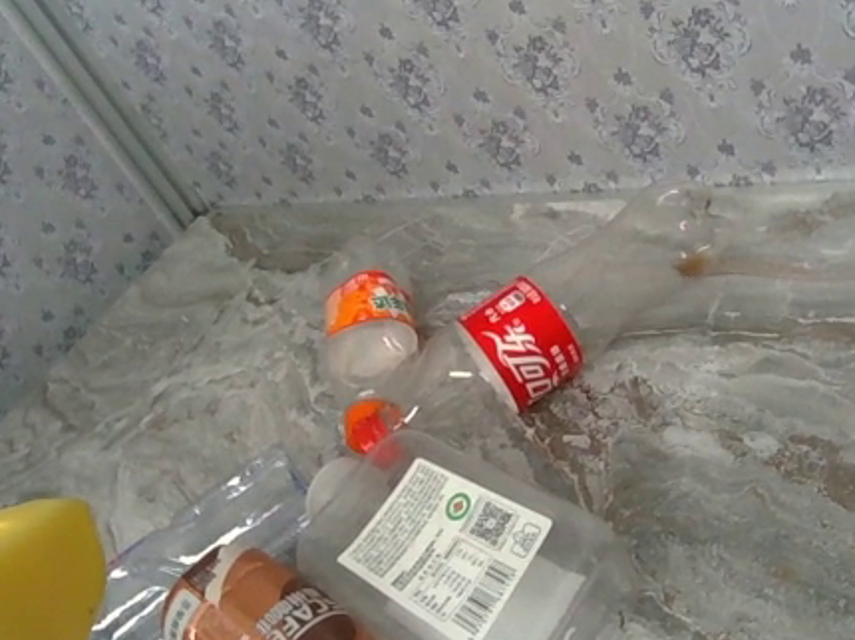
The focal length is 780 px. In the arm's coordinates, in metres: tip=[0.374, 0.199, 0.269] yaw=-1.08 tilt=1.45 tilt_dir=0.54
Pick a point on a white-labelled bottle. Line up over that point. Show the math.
White-labelled bottle: at (450, 553)
Going straight down, the gripper lands: below the picture
Error right in the picture ≈ -0.090 m
Error up in the picture ≈ 0.144 m
Picture right, in the arm's axes = (cos(yaw), sin(yaw)) = (cos(-1.08), sin(-1.08)) = (0.471, -0.882)
Picture up, in the arm's axes = (-sin(yaw), cos(yaw)) = (0.882, 0.471)
Move = error right × picture right + error up × picture up = -0.090 × (0.471, -0.882) + 0.144 × (0.882, 0.471) = (0.085, 0.147) m
New position = tip + move = (0.374, 0.199) + (0.085, 0.147) = (0.459, 0.346) m
Length of the move = √(0.085² + 0.147²) = 0.170 m
Already lined up (within 0.02 m)? 0.170 ≥ 0.02, so no
